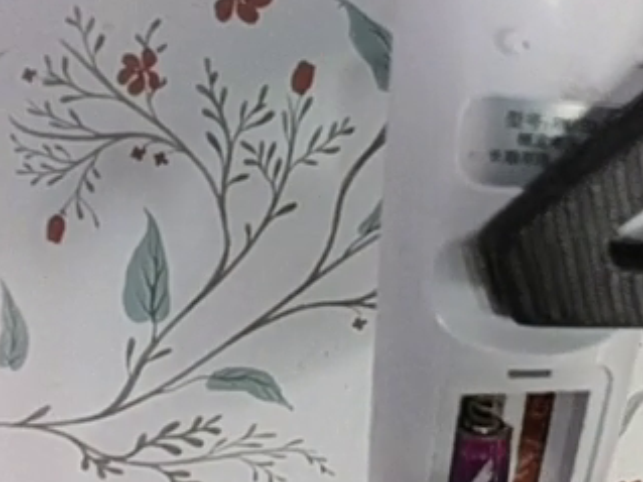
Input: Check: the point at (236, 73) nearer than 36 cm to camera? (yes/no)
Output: Yes.
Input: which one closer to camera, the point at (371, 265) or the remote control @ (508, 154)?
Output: remote control @ (508, 154)
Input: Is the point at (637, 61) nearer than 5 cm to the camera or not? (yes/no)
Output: No.
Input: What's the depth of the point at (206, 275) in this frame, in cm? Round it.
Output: 20
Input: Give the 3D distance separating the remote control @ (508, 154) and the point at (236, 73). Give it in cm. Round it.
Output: 12
